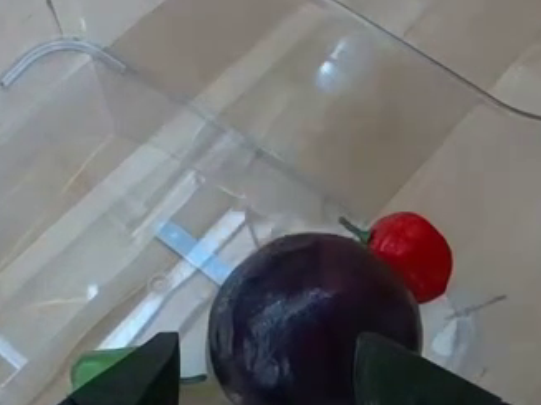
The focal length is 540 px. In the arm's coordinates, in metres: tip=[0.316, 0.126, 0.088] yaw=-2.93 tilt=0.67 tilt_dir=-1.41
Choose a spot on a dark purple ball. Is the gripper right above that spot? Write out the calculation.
Dark purple ball: at (315, 336)
Going straight down, the gripper lands at: (254, 380)
Offset right in the picture ≈ 0.017 m
Offset up in the picture ≈ 0.012 m
Picture right, in the arm's axes = (cos(yaw), sin(yaw)) = (cos(-2.93), sin(-2.93)) = (-0.978, -0.210)
Picture up, in the arm's axes = (-sin(yaw), cos(yaw)) = (0.210, -0.978)
Move = offset right × picture right + offset up × picture up = 0.017 × (-0.978, -0.210) + 0.012 × (0.210, -0.978) = (-0.014, -0.015) m
Goal = tip + move = (0.316, 0.126) + (-0.014, -0.015) = (0.302, 0.111) m
Distance to move = √((-0.014)² + (-0.015)²) = 0.021 m
Lined up (within 0.02 m)? 0.021 ≥ 0.02, so no
